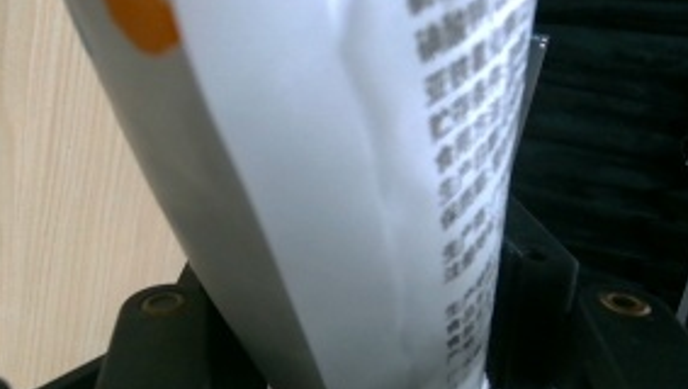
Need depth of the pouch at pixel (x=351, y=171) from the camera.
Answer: Roughly 2.0 inches from the viewpoint.
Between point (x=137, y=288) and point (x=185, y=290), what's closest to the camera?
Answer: That's point (x=185, y=290).
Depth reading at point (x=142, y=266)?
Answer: It's about 15.7 inches away.
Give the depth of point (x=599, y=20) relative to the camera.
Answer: Approximately 86.8 inches.
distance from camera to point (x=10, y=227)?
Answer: Somewhere near 9.2 inches.
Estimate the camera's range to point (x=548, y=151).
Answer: The camera is 89.0 inches from point (x=548, y=151).
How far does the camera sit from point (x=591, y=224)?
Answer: It's 89.0 inches away.
